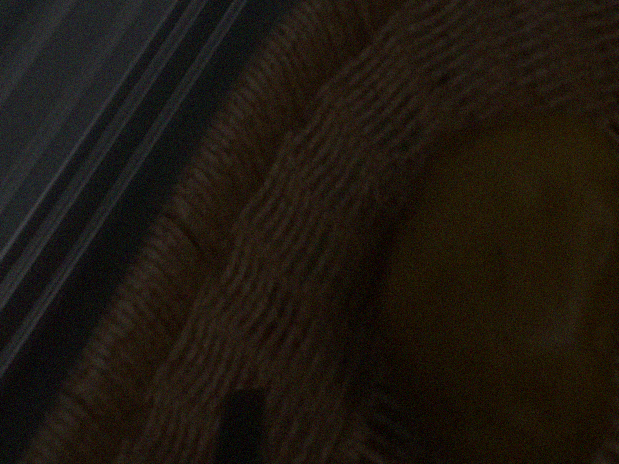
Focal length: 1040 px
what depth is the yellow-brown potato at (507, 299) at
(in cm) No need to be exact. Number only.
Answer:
24
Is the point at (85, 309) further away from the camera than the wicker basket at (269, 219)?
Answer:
yep
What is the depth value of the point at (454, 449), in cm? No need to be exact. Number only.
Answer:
25
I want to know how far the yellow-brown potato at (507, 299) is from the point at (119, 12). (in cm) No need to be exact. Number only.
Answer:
27
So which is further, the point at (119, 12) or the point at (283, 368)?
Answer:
point at (119, 12)
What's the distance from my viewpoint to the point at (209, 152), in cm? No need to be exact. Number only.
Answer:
25
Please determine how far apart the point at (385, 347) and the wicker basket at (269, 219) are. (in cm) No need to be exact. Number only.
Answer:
4
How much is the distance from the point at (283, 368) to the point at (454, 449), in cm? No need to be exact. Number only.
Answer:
5
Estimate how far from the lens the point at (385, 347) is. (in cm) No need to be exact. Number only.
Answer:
26
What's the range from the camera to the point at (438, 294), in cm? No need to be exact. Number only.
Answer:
25
